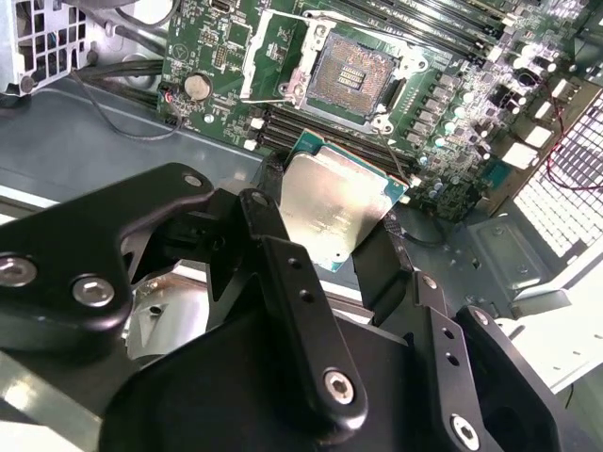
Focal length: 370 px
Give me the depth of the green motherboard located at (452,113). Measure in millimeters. 310 mm.
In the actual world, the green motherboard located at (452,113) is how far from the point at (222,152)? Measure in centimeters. 19.7 cm.
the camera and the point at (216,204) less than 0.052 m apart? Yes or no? No.
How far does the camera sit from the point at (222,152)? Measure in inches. 12.7 in.
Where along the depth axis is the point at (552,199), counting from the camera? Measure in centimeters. 27.7 cm.
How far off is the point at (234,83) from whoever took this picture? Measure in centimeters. 30.2 cm.
